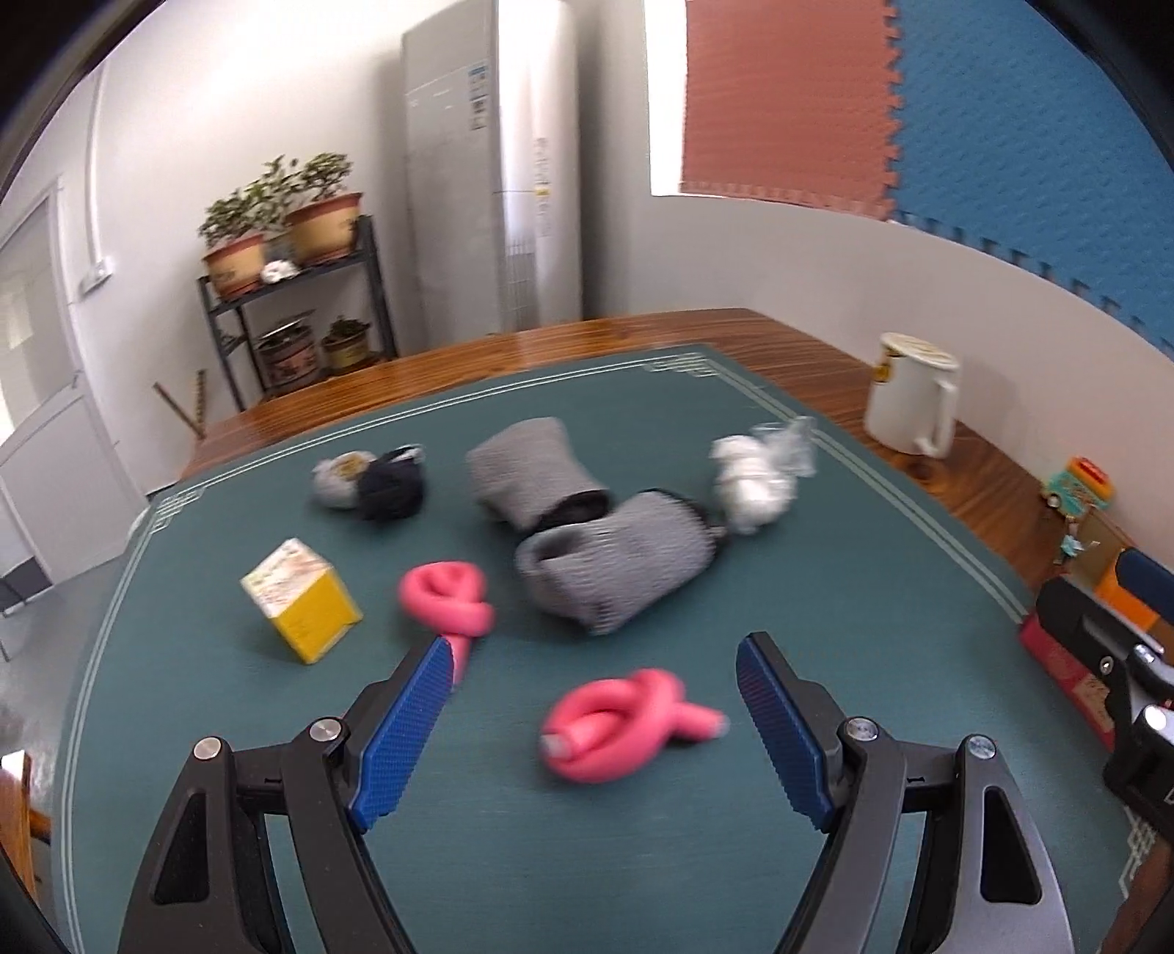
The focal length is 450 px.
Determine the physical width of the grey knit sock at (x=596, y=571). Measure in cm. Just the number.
4.9
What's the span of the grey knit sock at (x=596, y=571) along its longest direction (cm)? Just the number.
10.4
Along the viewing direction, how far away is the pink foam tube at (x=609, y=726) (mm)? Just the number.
172
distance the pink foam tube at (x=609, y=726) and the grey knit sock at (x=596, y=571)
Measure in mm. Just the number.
73
